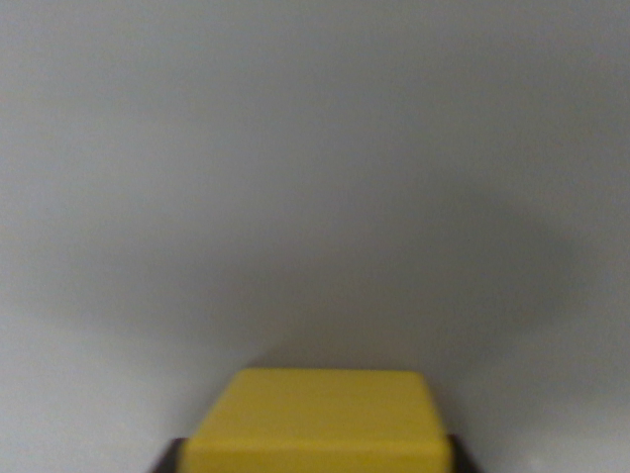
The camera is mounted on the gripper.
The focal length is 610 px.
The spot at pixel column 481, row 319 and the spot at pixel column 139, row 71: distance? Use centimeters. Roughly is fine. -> 9 centimeters.
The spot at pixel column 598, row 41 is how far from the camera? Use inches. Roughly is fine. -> 5 inches.
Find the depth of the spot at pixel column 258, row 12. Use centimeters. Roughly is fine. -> 13 centimeters.
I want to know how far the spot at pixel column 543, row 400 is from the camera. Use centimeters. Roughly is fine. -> 14 centimeters.
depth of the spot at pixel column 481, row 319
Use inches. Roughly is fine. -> 5 inches.
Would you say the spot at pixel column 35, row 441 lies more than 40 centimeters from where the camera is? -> No.
